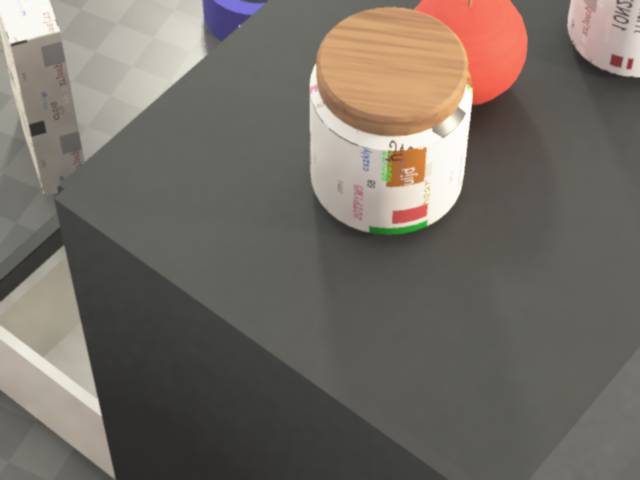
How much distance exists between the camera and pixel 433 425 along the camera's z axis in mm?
842

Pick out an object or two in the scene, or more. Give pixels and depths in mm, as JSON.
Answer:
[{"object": "box", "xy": [41, 89], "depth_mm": 1301}]

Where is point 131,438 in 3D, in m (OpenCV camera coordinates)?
(-0.124, 0.130, 1.111)

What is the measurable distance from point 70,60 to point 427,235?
2.181 ft

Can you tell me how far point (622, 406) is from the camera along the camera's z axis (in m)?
0.919

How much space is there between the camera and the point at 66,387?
1183 mm

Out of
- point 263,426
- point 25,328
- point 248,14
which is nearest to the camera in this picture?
point 263,426

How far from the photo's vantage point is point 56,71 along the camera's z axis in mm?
1291

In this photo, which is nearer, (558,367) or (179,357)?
(558,367)

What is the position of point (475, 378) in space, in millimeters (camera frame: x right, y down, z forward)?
(79, 70, 858)

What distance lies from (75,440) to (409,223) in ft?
1.468

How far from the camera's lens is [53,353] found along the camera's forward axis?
130.6cm

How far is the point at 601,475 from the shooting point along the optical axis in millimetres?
983

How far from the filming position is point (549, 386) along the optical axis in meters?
0.855

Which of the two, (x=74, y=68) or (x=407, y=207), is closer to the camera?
(x=407, y=207)

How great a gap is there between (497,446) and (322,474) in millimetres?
130

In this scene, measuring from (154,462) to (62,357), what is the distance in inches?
8.62

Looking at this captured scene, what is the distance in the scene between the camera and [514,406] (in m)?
0.848
